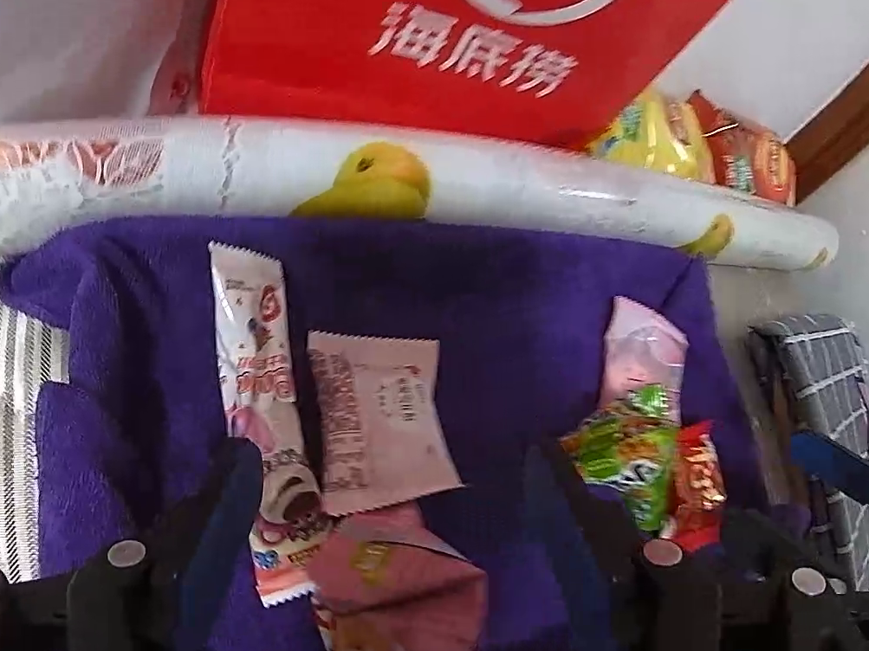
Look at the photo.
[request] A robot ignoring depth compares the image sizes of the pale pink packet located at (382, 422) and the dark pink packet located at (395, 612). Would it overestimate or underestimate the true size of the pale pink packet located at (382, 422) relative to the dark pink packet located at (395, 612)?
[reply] underestimate
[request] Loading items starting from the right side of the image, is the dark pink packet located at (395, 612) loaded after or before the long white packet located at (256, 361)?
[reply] before
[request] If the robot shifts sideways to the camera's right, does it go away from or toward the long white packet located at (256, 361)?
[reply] away from
